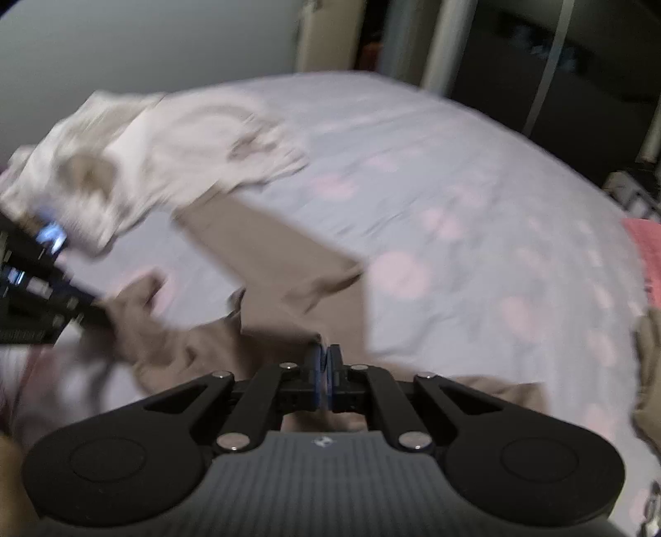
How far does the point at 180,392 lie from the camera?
7.5cm

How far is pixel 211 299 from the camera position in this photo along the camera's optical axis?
0.911 ft

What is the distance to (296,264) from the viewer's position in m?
0.32

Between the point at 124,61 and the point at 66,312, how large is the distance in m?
1.63

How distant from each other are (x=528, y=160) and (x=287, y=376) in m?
1.14

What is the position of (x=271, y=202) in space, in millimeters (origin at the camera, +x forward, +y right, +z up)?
(396, -72, 101)

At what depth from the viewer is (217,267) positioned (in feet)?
1.00

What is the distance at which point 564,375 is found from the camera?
27.9cm

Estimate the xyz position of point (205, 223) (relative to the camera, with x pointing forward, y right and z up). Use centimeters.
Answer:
(33.9, -14.0, 6.5)

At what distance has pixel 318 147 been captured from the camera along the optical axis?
1.791 feet

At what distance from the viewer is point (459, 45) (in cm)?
163.7

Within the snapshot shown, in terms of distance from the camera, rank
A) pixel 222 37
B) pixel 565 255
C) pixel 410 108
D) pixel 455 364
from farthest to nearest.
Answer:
pixel 222 37 → pixel 410 108 → pixel 565 255 → pixel 455 364

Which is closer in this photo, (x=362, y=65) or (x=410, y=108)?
(x=410, y=108)

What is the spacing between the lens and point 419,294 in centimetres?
32.9

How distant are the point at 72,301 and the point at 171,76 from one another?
5.598 ft

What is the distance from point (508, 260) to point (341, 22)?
2362mm

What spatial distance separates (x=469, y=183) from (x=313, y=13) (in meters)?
1.82

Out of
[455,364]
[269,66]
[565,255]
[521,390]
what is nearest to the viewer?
[521,390]

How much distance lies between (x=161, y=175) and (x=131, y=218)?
9.2 centimetres

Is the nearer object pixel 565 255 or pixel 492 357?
pixel 492 357

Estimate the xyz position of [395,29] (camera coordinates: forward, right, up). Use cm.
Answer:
(257.4, 77.8, 280.1)

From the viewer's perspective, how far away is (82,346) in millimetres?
217

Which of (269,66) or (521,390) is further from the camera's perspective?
(269,66)
